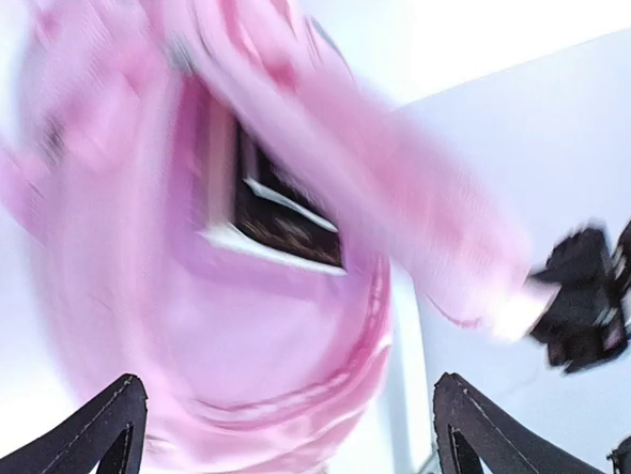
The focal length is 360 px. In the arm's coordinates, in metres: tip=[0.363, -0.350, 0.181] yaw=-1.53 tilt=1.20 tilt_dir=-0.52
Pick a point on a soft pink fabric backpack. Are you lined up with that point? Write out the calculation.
Soft pink fabric backpack: at (257, 351)
Spot straight below the gripper: (78, 368)
Error right in the picture ≈ 0.109 m
Error up in the picture ≈ 0.025 m
Picture right, in the arm's axes = (cos(yaw), sin(yaw)) = (cos(-1.53), sin(-1.53)) = (0.041, -0.999)
Picture up, in the arm's axes = (-sin(yaw), cos(yaw)) = (0.999, 0.041)
Move = error right × picture right + error up × picture up = 0.109 × (0.041, -0.999) + 0.025 × (0.999, 0.041) = (0.029, -0.108) m
Goal = tip + move = (0.363, -0.350) + (0.029, -0.108) = (0.392, -0.458) m
Distance to move = √(0.029² + (-0.108)²) = 0.112 m
Lined up (within 0.02 m)? 0.112 ≥ 0.02, so no
